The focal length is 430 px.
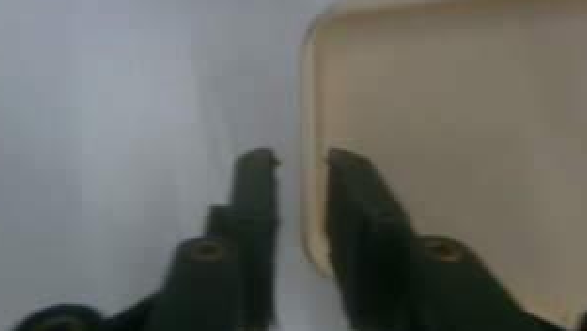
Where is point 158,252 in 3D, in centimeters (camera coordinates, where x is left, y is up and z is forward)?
(4.9, -3.2, 15.3)

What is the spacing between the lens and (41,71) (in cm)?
16.1

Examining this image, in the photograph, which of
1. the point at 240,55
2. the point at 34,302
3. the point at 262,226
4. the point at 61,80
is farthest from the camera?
the point at 240,55

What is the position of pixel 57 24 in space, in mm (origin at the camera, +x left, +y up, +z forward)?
(99, 59, 168)

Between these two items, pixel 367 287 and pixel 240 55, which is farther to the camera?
pixel 240 55

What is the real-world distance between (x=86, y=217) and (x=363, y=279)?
113 millimetres

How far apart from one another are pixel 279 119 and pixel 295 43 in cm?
4.0

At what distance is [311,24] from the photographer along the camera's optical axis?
0.200 m

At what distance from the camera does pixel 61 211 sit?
0.485ft

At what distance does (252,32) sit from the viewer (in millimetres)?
191

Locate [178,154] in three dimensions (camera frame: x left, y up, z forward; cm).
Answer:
(4.6, 0.4, 16.5)

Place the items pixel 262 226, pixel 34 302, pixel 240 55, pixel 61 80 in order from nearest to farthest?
pixel 262 226, pixel 34 302, pixel 61 80, pixel 240 55

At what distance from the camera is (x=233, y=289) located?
2.47 inches

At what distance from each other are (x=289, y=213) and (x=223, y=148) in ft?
0.122

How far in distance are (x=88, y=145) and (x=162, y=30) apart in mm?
60

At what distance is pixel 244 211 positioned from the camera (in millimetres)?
81

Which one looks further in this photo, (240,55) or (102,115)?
(240,55)

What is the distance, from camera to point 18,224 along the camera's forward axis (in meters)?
0.143

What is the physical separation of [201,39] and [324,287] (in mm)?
116

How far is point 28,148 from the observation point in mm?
151

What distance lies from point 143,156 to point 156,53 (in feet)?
0.153

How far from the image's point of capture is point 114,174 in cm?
15.6

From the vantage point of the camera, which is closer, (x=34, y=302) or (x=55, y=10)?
(x=34, y=302)
